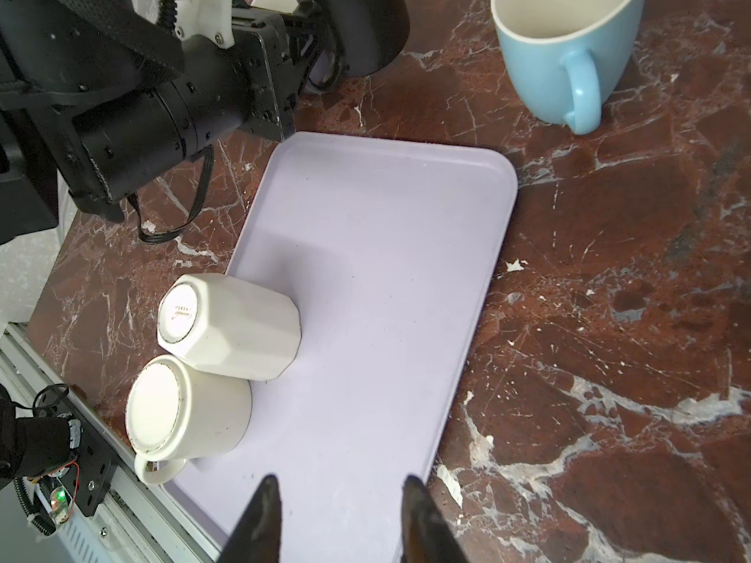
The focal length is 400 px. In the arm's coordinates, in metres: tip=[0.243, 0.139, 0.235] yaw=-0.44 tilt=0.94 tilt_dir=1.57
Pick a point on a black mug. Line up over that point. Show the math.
Black mug: pixel (353, 9)
Going straight down, the gripper lands at: (502, 448)
Offset right in the picture ≈ -0.052 m
Offset up in the picture ≈ 0.291 m
Picture right, in the arm's axes = (cos(yaw), sin(yaw)) = (cos(-0.44), sin(-0.44)) = (0.905, -0.426)
Picture up, in the arm's axes = (-sin(yaw), cos(yaw)) = (0.426, 0.905)
Move = offset right · picture right + offset up · picture up = -0.052 · (0.905, -0.426) + 0.291 · (0.426, 0.905) = (0.077, 0.286) m
Goal = tip + move = (0.243, 0.139) + (0.077, 0.286) = (0.320, 0.425) m
Length of the move = √(0.077² + 0.286²) = 0.296 m
Lined up to begin with (within 0.02 m)? 0.296 ≥ 0.02, so no
